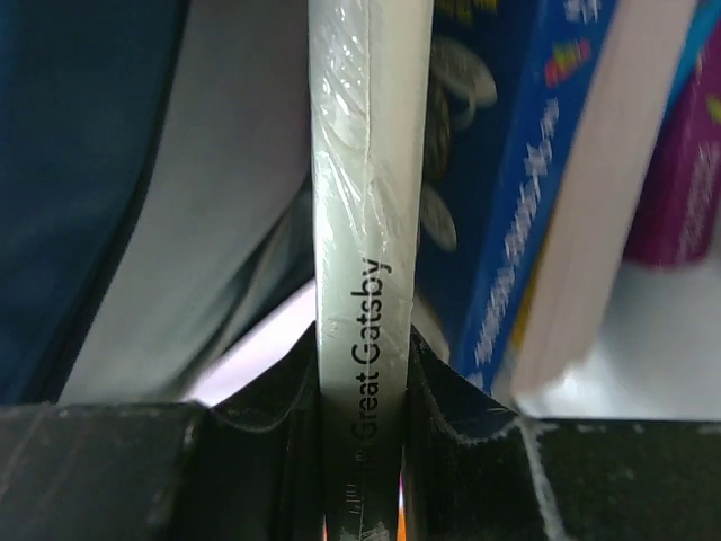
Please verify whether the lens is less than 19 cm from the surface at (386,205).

yes

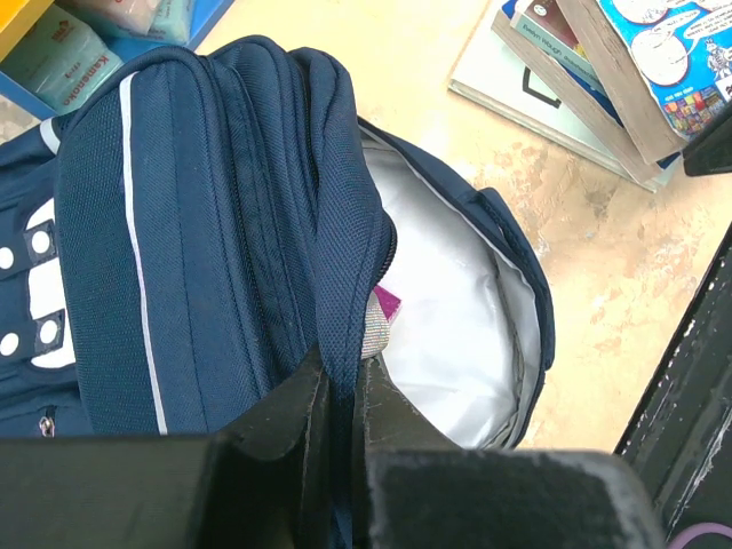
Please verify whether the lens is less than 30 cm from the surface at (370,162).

no

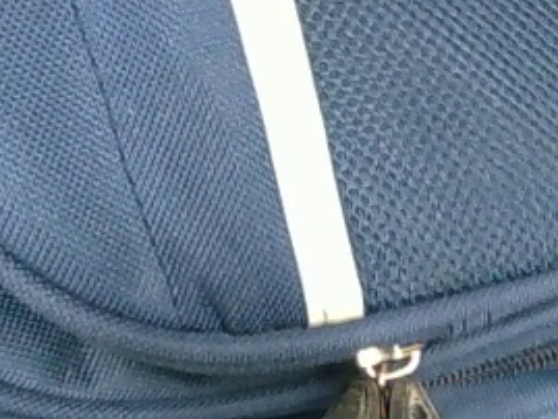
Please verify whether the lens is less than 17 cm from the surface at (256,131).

yes

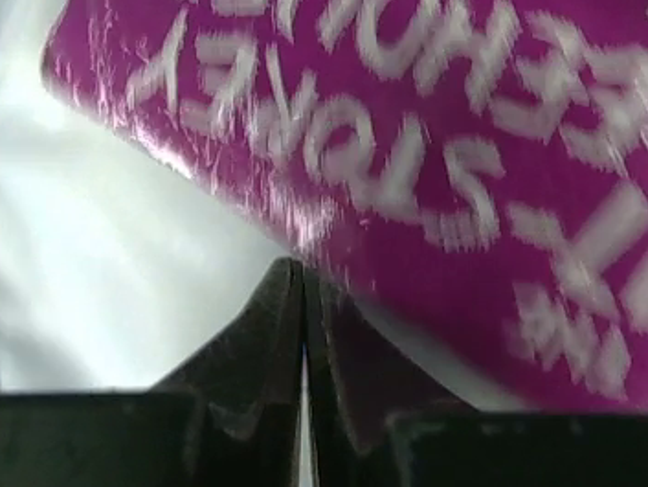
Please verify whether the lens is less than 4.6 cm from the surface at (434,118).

no

